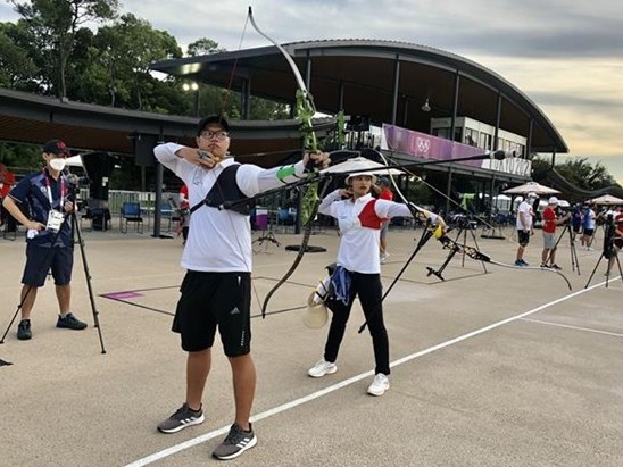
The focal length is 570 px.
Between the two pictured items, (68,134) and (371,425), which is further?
(68,134)

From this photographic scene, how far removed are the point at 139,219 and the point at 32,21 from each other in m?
33.4

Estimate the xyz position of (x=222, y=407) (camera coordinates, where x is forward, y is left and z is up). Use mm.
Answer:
(3991, 621, -1211)

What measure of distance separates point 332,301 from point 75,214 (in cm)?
264

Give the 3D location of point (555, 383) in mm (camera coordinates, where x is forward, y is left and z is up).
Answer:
(4983, -2132, -1312)

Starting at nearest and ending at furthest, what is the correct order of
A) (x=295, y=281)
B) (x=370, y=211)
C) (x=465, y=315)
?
(x=370, y=211) → (x=465, y=315) → (x=295, y=281)

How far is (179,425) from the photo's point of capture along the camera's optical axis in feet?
11.7

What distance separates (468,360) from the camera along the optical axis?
5548 millimetres

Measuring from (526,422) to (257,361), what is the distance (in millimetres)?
2282

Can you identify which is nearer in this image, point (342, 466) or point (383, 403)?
point (342, 466)

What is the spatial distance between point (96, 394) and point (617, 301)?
8779 millimetres

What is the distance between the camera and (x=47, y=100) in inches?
530

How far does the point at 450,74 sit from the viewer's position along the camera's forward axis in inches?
1127

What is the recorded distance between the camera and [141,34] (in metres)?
44.4

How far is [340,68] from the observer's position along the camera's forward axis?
1015 inches

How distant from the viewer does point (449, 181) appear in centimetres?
2415

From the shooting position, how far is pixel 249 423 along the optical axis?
344 centimetres

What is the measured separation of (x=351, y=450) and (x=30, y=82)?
4820 centimetres

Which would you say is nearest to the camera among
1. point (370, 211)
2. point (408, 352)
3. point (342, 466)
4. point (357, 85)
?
point (342, 466)

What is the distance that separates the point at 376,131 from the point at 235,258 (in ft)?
66.6

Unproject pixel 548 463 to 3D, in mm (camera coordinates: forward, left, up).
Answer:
(3427, -1425, -1381)

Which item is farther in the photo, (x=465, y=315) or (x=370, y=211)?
(x=465, y=315)

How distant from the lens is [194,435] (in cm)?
351
